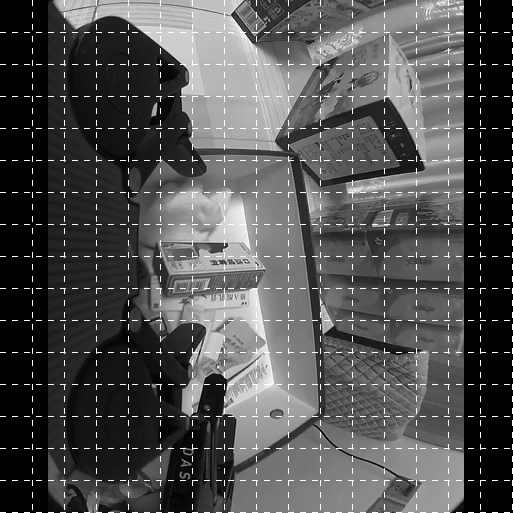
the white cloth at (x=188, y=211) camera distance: 229mm
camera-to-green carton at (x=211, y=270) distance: 228mm
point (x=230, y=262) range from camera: 251mm
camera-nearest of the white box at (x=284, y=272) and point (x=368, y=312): the white box at (x=284, y=272)
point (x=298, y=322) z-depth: 275mm
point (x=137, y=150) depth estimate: 61mm
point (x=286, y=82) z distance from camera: 358mm
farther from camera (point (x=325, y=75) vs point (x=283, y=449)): point (x=283, y=449)
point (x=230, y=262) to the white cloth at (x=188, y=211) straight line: 69mm
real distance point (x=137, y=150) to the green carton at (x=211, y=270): 174mm
